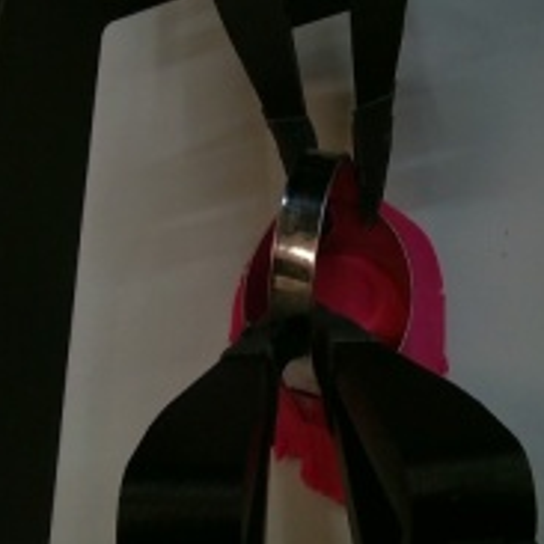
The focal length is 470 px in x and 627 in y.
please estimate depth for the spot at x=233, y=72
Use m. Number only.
0.257
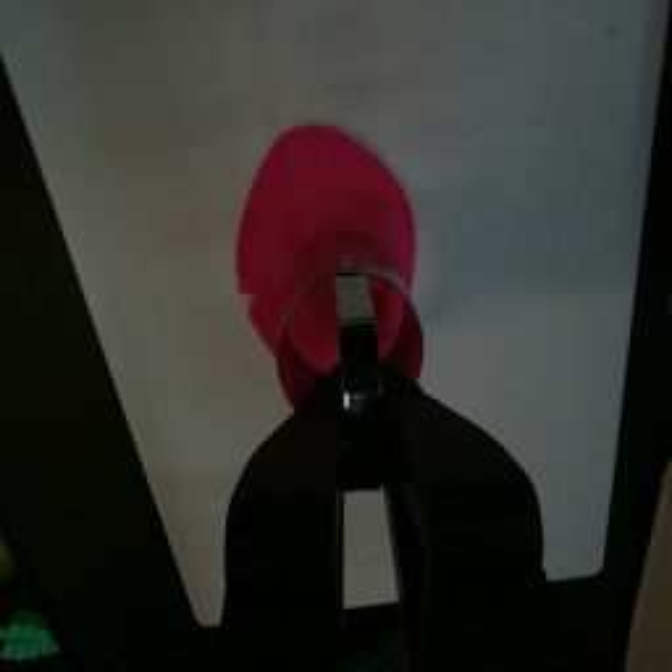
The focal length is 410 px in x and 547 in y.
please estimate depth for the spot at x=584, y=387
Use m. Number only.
0.224
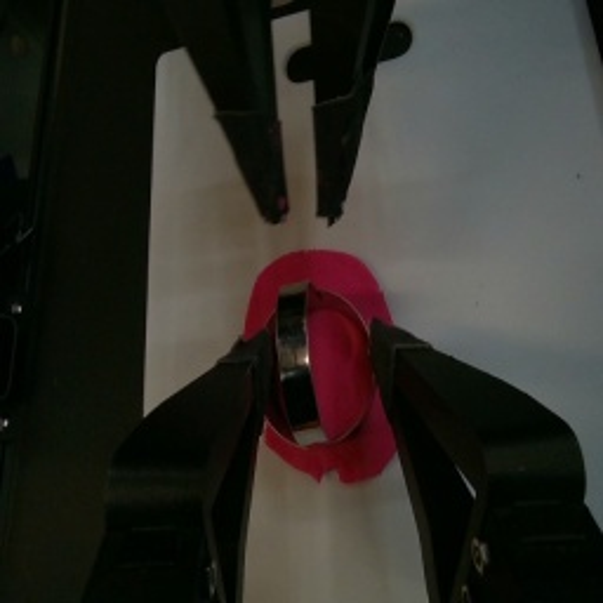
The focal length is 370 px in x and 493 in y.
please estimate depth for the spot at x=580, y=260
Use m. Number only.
0.180
